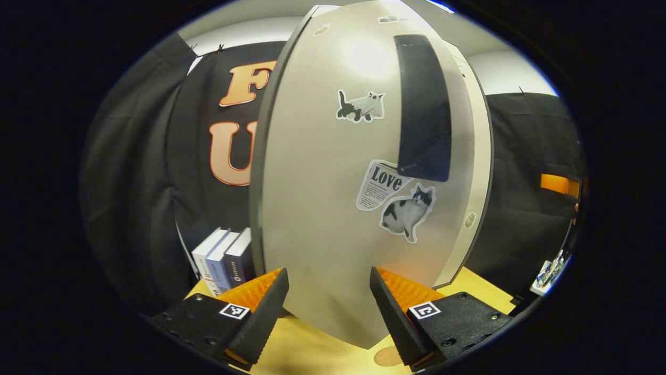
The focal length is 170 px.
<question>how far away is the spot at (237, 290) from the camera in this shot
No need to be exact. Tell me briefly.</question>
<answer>Looking through the camera, the spot at (237, 290) is about 8 centimetres away.</answer>
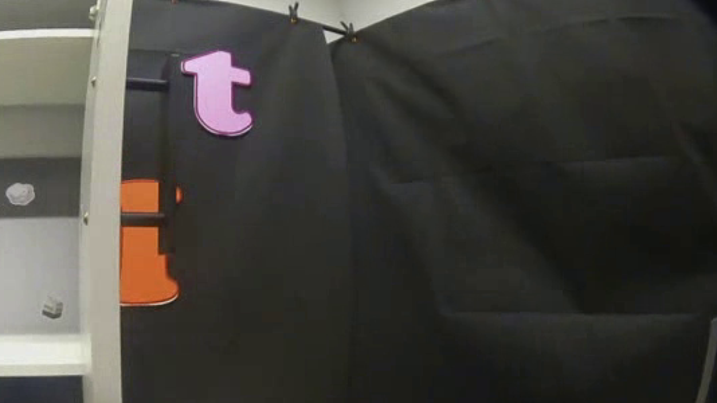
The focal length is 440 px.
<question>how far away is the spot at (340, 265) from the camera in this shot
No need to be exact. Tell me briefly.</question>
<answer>Looking through the camera, the spot at (340, 265) is about 113 centimetres away.</answer>
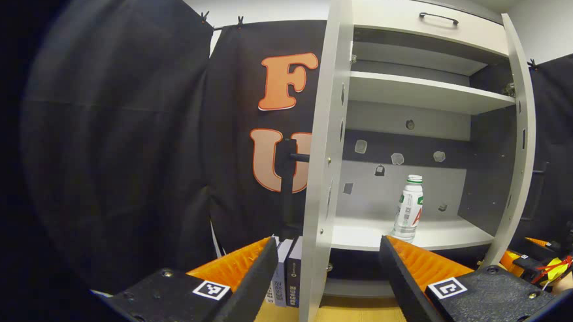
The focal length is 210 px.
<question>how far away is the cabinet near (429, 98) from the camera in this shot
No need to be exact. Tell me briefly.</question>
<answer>Looking through the camera, the cabinet near (429, 98) is about 47 centimetres away.</answer>
